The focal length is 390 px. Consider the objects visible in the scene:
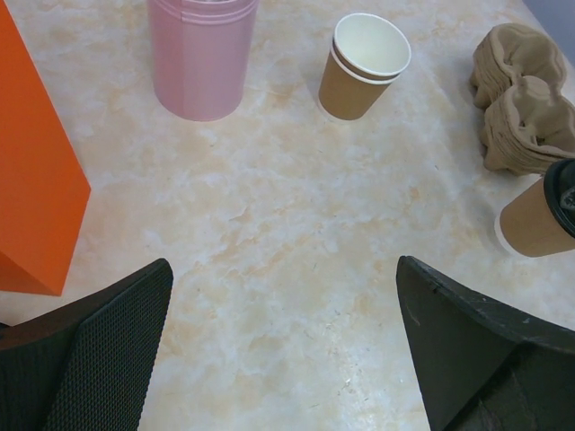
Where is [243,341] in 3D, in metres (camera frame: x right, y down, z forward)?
(-0.042, 0.119, 0.364)

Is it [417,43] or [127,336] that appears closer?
[127,336]

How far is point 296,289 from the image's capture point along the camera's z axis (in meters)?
0.397

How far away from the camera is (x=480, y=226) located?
1.583 feet

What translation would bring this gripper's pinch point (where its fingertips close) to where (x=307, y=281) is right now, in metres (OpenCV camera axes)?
(0.022, 0.049, 0.253)

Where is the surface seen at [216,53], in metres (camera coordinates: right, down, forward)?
(-0.067, -0.154, 0.366)

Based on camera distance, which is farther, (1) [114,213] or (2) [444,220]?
(2) [444,220]

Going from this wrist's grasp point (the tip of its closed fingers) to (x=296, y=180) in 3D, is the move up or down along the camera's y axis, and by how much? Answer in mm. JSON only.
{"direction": "up", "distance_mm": 59}

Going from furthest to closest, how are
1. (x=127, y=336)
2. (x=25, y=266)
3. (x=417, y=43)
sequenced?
(x=417, y=43), (x=25, y=266), (x=127, y=336)

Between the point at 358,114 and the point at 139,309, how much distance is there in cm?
42.0

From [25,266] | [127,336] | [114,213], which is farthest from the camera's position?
[114,213]

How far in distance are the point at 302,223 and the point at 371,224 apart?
82mm

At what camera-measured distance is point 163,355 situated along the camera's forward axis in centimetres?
34.4

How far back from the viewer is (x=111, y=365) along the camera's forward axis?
9.6 cm

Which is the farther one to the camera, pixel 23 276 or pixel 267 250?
pixel 267 250

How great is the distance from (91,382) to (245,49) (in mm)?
372

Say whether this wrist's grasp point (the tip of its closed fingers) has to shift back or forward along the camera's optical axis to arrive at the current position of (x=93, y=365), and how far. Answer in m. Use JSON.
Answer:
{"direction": "back", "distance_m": 0.062}

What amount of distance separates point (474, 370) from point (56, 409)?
0.089 m

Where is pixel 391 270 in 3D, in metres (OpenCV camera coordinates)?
(0.114, 0.061, 0.429)

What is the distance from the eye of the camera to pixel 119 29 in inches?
18.86

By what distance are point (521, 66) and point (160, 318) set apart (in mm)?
615

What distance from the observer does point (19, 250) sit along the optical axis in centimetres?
25.5

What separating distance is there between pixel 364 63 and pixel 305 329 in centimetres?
28.2

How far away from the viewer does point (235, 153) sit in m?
0.445

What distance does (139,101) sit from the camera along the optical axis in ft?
1.455

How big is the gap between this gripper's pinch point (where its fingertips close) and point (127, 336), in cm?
6.3

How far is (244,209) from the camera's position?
419mm
